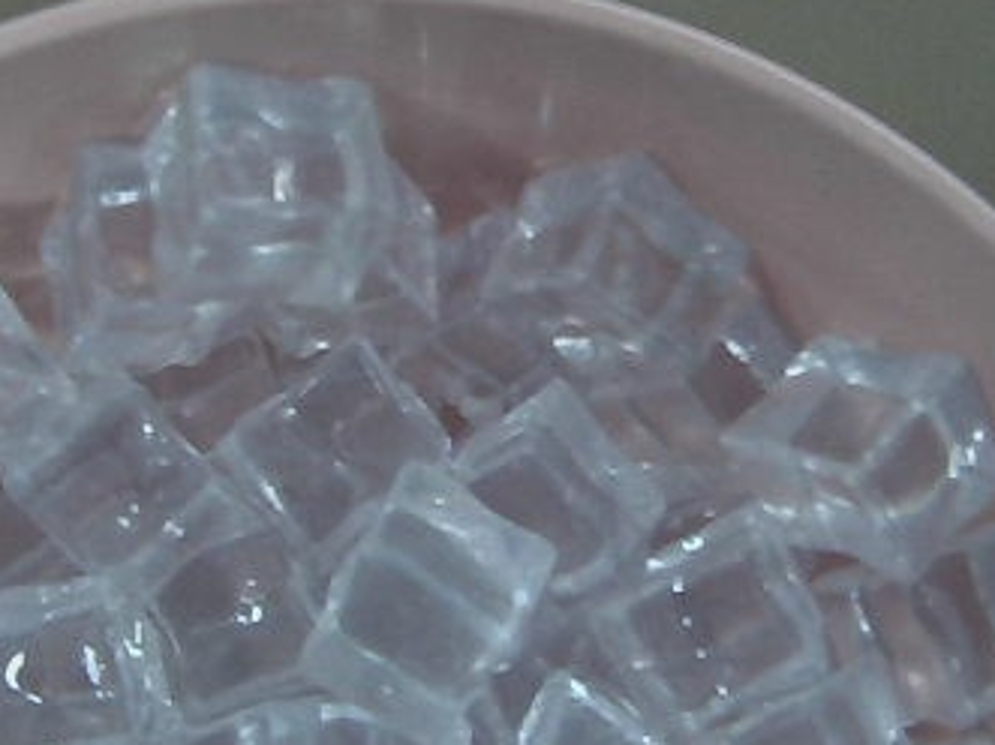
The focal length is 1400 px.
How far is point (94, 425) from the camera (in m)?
0.182
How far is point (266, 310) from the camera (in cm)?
18.5
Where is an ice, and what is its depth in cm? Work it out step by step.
Pixel: (431, 602)
Edge pixels: (368, 708), (488, 507)
Size in the image = √((488 - 368)² + (708 - 507)²) = 234 px
True size ≈ 3.0 cm
Depth = focal length × true size / size in the image = 1400 × 3.0 / 234 = 17.9 cm
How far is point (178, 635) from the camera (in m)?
0.184
